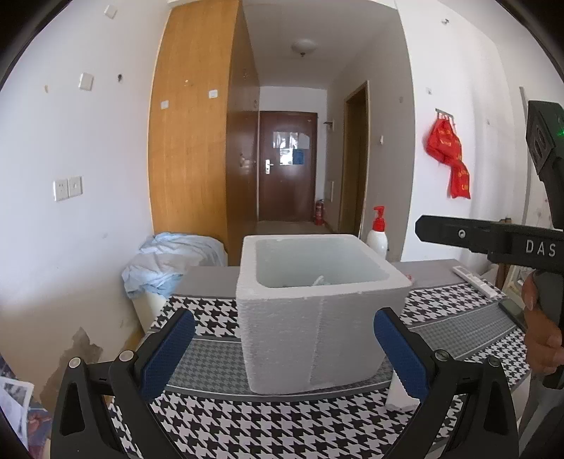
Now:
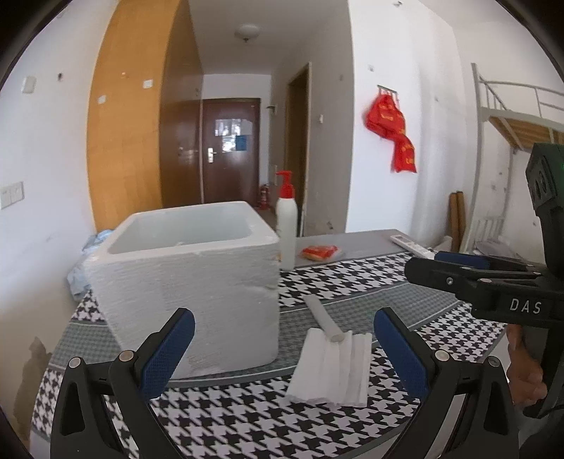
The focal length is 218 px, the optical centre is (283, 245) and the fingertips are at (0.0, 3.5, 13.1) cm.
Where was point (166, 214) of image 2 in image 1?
[281, 242]
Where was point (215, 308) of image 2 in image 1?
[352, 336]
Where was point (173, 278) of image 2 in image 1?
[333, 312]
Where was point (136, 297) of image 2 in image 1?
[290, 328]
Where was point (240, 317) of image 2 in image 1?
[367, 342]
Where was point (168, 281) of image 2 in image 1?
[327, 315]
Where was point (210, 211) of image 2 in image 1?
[325, 244]
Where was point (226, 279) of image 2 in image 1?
[371, 313]
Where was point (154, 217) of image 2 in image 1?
[268, 243]
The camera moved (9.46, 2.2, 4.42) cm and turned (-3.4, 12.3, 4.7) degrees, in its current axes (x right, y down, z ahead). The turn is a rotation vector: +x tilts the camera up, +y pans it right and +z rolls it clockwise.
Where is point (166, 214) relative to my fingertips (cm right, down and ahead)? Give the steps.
Match in image 1: (281, 242)
Lens distortion: too large to triangulate
Estimated depth ≈ 27.3 cm
Right of the camera ≈ -16.6 cm
Down from the camera ≈ -4.4 cm
Offset = (right, down, depth) − fingertips = (-16.6, -4.4, 27.3) − (0.0, 3.5, 13.1) = (-16.6, -7.9, 14.2) cm
Between the fingers? no
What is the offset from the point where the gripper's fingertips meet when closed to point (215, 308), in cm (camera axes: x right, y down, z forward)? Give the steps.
Match in image 1: (352, 336)
Lens distortion: too large to triangulate
Estimated depth ≈ 17.7 cm
Right of the camera ≈ -5.9 cm
Down from the camera ≈ 5.5 cm
Offset = (right, down, depth) − fingertips = (-5.9, 5.5, 17.7) − (0.0, 3.5, 13.1) = (-5.9, 2.0, 4.6) cm
Between the fingers? no
